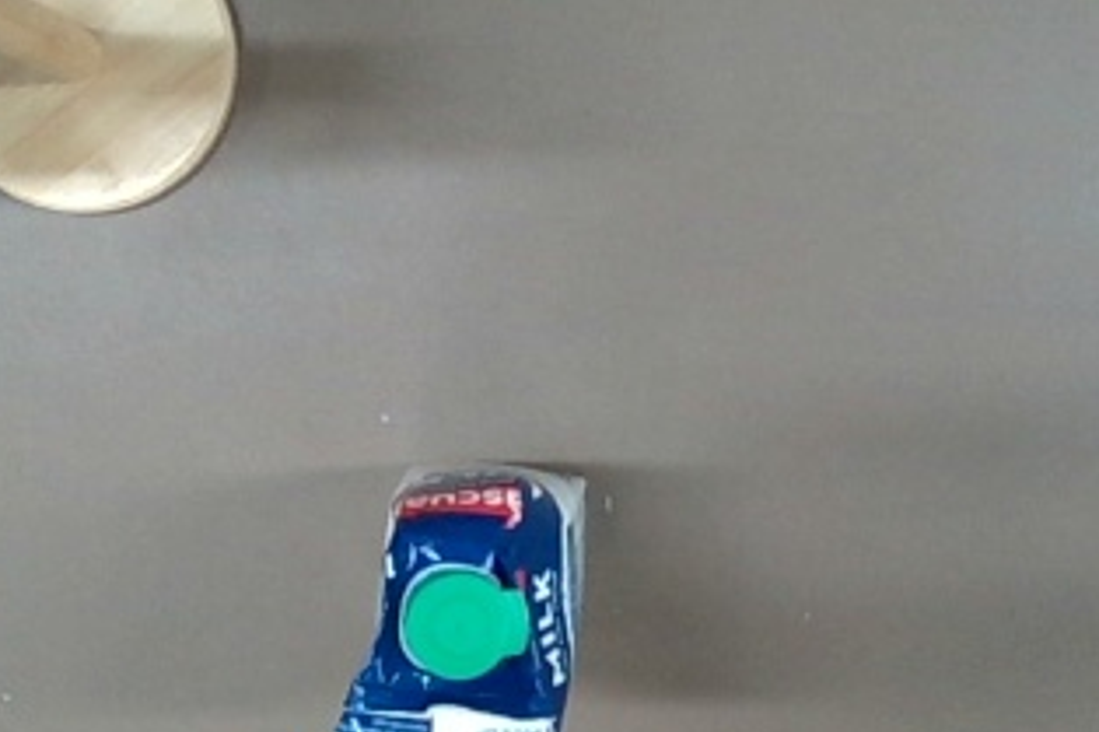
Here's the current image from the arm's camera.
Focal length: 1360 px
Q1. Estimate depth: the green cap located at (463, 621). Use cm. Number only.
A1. 38.7

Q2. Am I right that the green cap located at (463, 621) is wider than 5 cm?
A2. no

